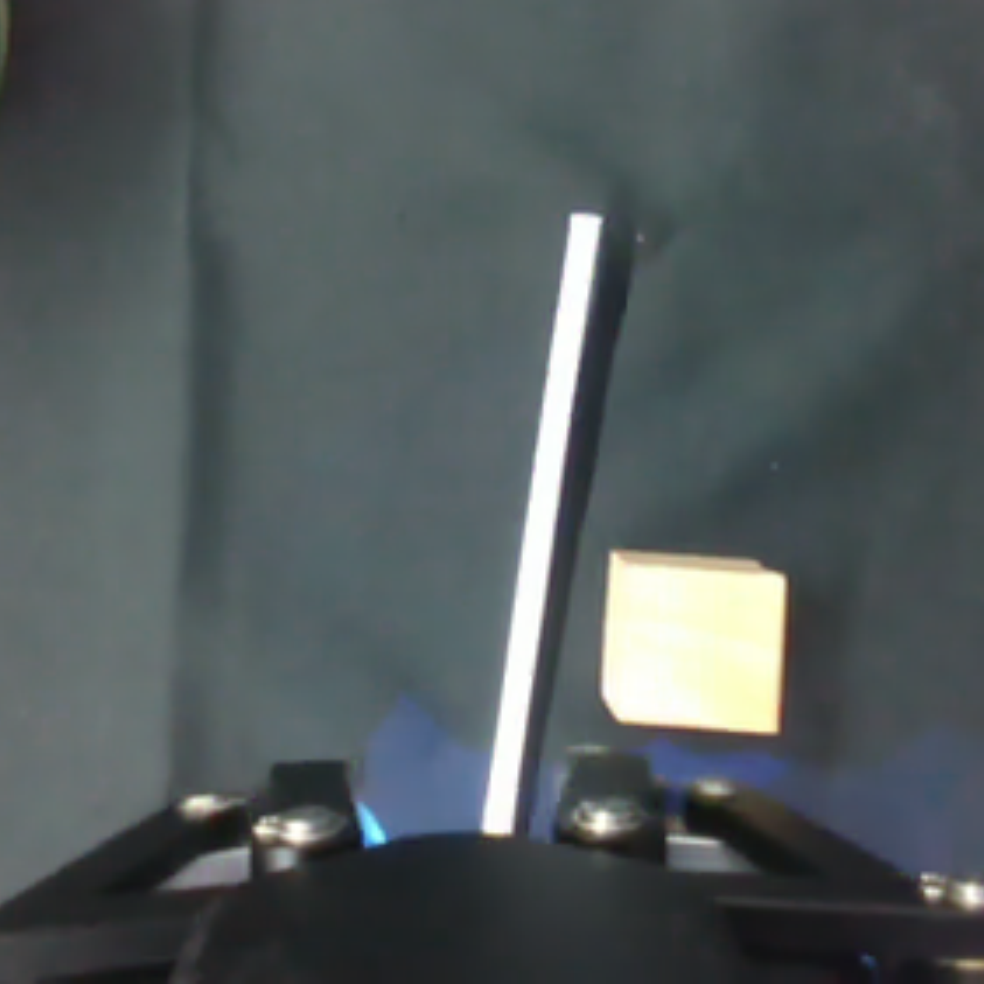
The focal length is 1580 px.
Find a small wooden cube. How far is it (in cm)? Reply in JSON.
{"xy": [702, 642], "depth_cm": 29.5}
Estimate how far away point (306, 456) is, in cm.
32.2
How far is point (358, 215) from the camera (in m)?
0.324
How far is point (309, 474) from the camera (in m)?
0.322
